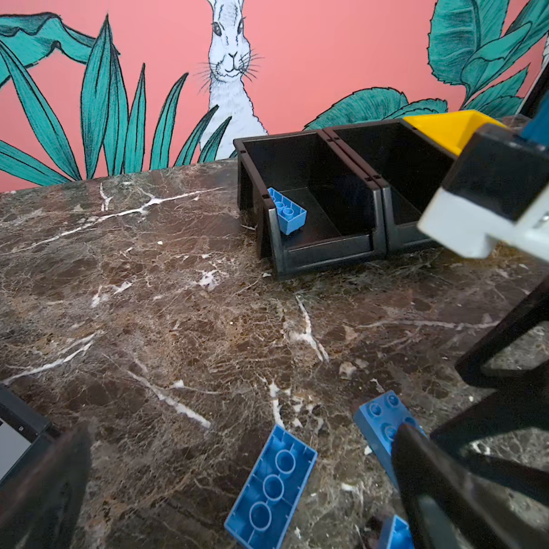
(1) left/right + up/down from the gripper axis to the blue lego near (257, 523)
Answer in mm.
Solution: right 13 mm, down 121 mm
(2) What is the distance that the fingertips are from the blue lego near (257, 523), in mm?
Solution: 127 mm
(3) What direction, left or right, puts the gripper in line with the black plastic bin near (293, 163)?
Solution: right
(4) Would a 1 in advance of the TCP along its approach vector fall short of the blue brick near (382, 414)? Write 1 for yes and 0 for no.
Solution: 1
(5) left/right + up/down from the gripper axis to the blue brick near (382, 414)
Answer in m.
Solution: right 0.105 m, down 0.101 m
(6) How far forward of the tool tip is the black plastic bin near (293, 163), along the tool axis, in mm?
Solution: 368 mm
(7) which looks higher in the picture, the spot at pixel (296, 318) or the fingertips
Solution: the spot at pixel (296, 318)
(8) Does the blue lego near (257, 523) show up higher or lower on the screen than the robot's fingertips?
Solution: lower
